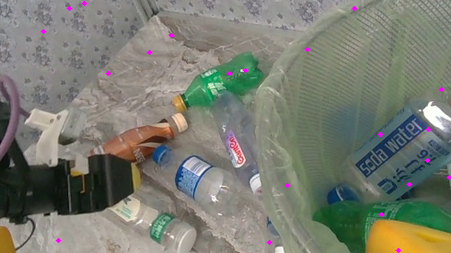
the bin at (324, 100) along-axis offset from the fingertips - 20.5 centimetres
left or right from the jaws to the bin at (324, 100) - Right
